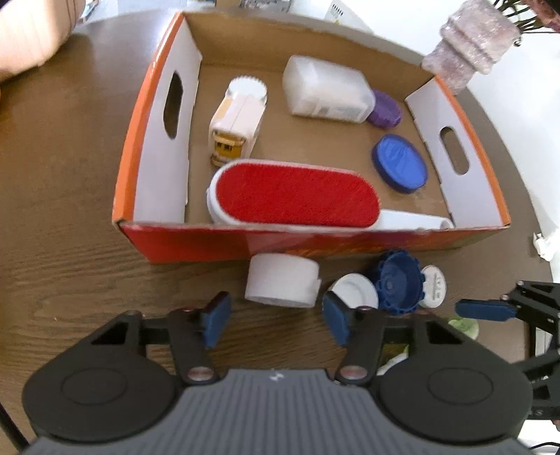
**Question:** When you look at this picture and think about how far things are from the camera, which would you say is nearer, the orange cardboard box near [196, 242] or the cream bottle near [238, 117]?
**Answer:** That's the orange cardboard box.

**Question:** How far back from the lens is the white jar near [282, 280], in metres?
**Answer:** Depth: 0.143m.

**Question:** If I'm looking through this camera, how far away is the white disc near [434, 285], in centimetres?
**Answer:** Depth: 21.1cm.

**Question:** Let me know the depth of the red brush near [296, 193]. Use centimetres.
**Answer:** Close to 17.8cm.

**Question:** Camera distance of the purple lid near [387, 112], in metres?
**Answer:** The depth is 0.259m.

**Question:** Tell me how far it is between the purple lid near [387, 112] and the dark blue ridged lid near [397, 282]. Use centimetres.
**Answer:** About 19.1cm, straight-line.

